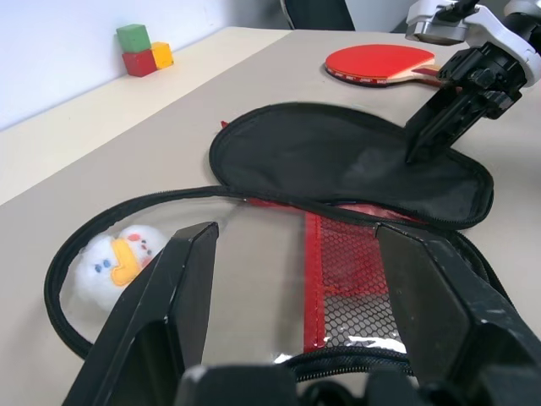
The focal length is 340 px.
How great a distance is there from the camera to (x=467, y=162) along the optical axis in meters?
0.320

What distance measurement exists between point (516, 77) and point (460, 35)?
0.180 feet

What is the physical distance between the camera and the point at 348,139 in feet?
1.230

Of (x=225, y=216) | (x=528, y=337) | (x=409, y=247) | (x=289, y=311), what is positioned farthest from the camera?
(x=225, y=216)

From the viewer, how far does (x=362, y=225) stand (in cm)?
25.7

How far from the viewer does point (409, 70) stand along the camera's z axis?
1.687 feet

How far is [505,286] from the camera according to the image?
0.219 m

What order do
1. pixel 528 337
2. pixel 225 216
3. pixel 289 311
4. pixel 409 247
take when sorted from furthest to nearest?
pixel 225 216 → pixel 289 311 → pixel 409 247 → pixel 528 337

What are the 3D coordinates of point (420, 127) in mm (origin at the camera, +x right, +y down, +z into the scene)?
(143, -74, 320)

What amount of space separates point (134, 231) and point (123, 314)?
0.548ft

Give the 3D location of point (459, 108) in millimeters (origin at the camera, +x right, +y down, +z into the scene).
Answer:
(159, -81, 283)

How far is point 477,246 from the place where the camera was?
24.8 centimetres

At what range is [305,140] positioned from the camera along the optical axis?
0.380 meters

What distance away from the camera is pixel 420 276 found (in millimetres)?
77

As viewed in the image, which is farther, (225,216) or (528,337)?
(225,216)

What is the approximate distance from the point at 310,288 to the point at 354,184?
0.125 metres

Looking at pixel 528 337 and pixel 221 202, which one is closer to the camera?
pixel 528 337

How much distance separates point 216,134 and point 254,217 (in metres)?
0.185

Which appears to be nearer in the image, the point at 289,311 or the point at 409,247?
the point at 409,247

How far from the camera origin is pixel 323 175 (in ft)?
1.067

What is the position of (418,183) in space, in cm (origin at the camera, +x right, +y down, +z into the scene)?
(13.5, -1.9, 30.6)

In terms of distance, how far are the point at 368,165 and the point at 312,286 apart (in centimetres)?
15.9

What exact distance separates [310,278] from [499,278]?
126mm
